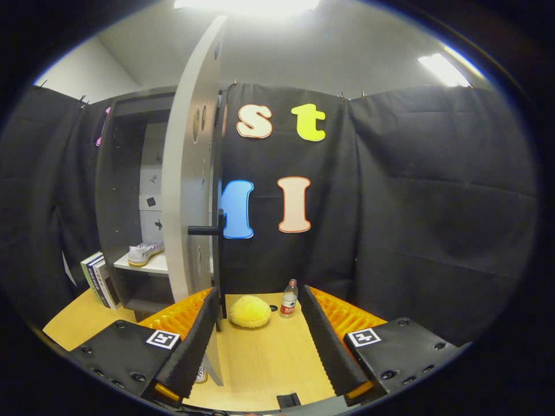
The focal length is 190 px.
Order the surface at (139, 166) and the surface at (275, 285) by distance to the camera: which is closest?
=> the surface at (139, 166)
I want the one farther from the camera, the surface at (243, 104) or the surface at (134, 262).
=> the surface at (243, 104)
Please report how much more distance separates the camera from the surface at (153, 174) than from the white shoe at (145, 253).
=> 9.5 cm
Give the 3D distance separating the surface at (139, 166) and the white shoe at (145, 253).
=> 21.5 cm
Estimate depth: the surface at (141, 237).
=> 32.4 cm
